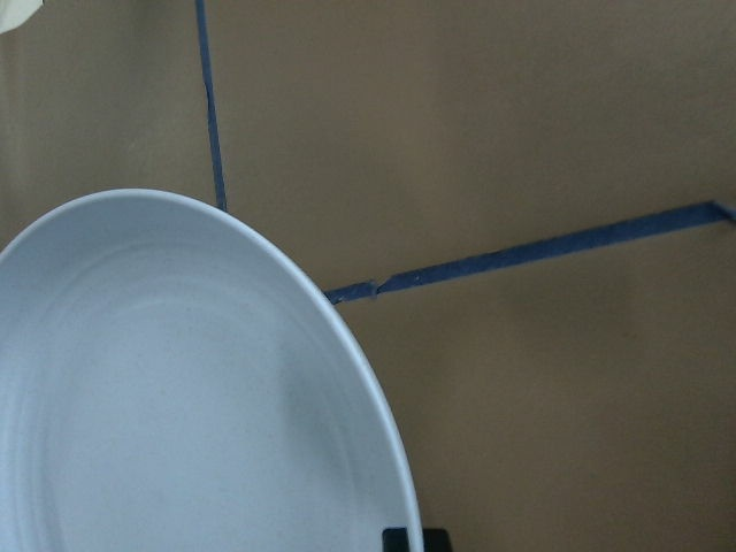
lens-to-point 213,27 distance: 387 mm
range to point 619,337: 245 mm
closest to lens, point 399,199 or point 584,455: point 584,455
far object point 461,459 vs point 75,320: point 461,459
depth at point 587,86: 257 mm
